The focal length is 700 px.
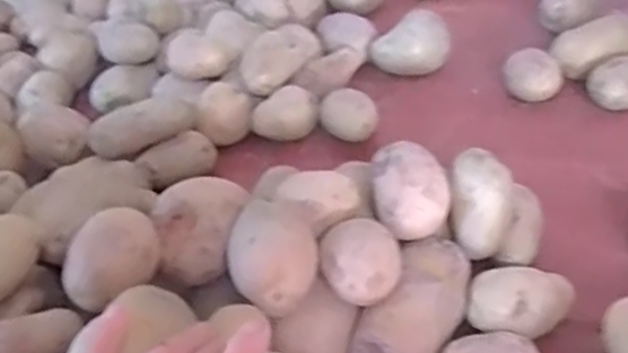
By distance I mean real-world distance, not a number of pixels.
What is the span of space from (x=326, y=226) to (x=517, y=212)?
137 mm

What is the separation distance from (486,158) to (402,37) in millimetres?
251

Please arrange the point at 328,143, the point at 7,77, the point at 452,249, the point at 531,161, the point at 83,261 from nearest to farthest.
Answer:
the point at 83,261, the point at 452,249, the point at 531,161, the point at 328,143, the point at 7,77

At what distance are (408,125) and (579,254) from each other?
20.4cm

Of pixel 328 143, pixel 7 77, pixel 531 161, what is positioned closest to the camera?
pixel 531 161

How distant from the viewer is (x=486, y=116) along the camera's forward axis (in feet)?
2.144

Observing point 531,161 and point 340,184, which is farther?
point 531,161

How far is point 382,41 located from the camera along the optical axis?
27.81 inches

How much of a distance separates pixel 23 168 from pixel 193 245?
286 millimetres

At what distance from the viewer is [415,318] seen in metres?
0.428

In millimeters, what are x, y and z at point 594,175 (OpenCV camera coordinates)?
(235, -1, 572)

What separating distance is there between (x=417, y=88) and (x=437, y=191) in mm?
253

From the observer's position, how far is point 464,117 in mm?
654

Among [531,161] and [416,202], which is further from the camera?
[531,161]

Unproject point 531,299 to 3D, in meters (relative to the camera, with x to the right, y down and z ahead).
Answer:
(0.137, 0.077, 0.432)

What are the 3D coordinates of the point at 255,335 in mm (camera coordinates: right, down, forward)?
(-28, 76, 335)

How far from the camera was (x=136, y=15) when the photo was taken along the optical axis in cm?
74.4

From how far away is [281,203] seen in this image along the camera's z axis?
1.450ft

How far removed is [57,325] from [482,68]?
497 mm

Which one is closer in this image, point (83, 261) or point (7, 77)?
point (83, 261)

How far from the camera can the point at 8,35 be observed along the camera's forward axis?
835mm

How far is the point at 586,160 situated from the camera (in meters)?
0.591

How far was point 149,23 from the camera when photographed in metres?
0.746
